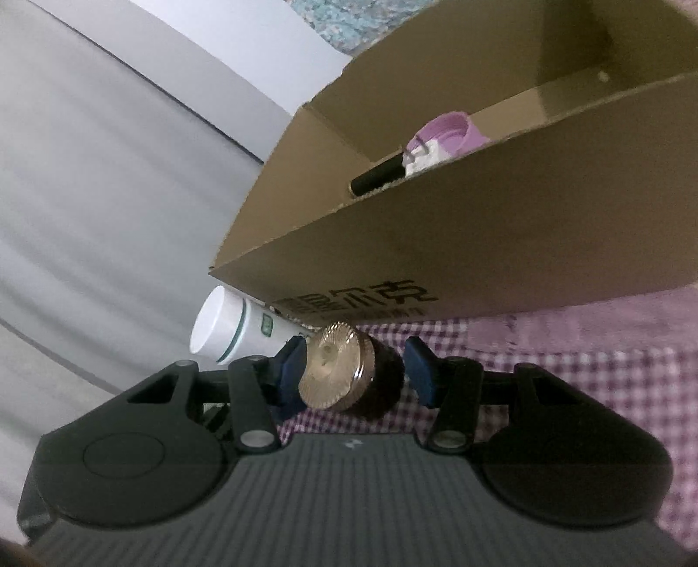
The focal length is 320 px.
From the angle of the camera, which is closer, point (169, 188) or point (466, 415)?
point (466, 415)

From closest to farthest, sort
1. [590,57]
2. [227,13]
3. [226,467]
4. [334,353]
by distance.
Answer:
[226,467] < [334,353] < [590,57] < [227,13]

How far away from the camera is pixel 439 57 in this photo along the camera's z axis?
0.787 feet

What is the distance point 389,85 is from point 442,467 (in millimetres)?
319

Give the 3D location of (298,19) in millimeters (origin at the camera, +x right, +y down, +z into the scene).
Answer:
(-252, -1078, 1073)

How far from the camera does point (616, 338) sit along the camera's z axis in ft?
0.38

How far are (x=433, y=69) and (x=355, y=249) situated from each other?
0.722 ft

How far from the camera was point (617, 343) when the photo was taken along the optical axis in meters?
0.11

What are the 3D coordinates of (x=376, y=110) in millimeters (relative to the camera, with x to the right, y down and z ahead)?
(21, -170, 313)

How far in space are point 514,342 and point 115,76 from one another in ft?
4.71

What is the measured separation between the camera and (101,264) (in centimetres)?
85.0

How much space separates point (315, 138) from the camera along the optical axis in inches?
12.87

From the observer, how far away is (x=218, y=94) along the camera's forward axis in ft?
2.97

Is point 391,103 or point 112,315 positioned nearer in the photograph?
point 391,103

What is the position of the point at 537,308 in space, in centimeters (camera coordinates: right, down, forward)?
(9.3, 1.9, 15.0)

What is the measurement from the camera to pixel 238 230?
0.817 ft

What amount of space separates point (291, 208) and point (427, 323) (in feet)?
0.54

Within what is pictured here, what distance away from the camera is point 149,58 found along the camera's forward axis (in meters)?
0.78

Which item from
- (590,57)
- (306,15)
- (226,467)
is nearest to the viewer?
(226,467)

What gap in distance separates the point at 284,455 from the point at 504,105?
314 mm

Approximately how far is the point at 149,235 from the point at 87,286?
294 mm

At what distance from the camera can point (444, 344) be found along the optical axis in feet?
0.60
